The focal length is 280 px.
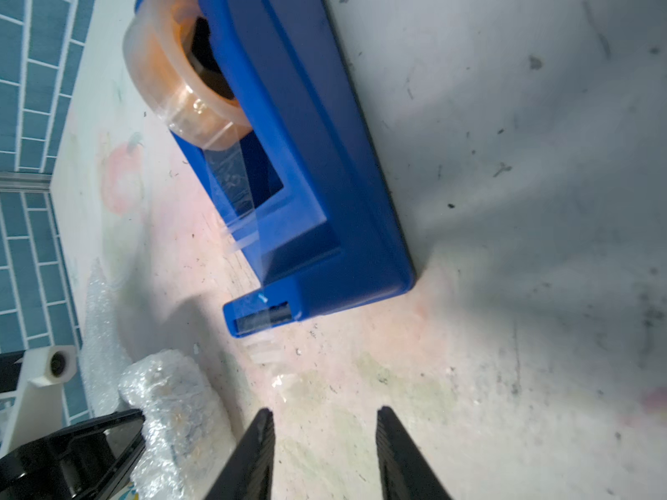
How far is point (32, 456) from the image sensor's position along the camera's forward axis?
187 mm

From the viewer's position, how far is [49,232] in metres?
0.628

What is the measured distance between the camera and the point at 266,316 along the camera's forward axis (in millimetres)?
92

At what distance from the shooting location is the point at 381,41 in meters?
0.129

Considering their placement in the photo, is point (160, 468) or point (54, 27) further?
point (54, 27)

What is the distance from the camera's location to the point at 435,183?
12.2 cm

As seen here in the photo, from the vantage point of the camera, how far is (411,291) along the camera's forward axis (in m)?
0.133

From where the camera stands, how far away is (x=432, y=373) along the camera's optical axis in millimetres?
132

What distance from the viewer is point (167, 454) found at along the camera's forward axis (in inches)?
7.33

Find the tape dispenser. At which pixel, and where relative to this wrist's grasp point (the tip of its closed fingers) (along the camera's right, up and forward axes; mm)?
[304, 172], offset (-4, 77, 3)

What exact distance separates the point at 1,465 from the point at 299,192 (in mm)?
280

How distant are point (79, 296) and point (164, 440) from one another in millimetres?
564

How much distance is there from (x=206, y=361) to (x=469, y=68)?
0.278 metres

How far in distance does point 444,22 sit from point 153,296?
35.5cm

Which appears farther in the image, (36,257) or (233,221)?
(36,257)

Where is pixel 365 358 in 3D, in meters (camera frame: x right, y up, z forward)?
(0.017, -0.055, 0.153)

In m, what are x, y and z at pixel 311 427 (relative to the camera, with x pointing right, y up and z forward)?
(-0.015, -0.110, 0.183)

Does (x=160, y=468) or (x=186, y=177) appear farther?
(x=186, y=177)
